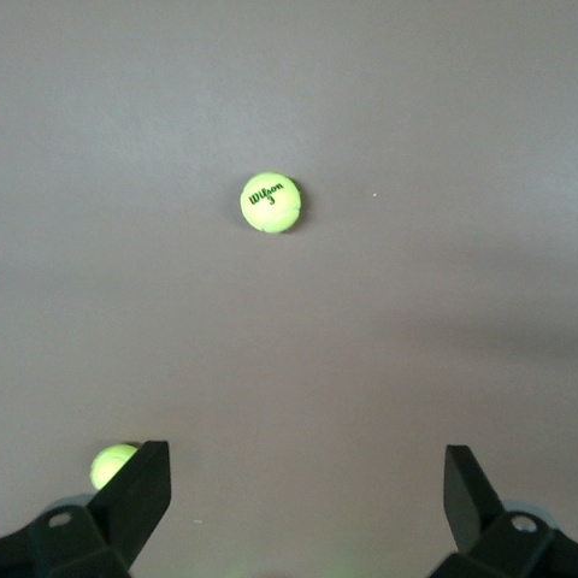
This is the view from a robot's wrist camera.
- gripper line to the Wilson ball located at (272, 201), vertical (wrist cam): Up: 134 millimetres.
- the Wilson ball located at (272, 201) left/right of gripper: Left.
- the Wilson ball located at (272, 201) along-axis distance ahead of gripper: 373 millimetres.
